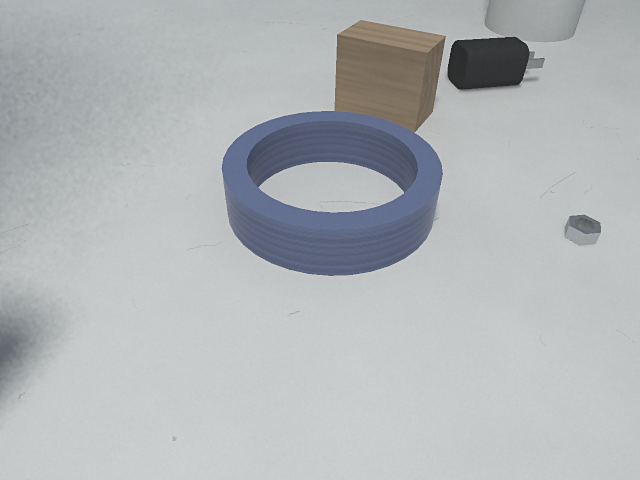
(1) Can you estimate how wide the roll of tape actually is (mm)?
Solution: 88 mm, roughly.
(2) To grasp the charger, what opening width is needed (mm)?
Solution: 31 mm, roughly.
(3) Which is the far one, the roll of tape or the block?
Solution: That's the block.
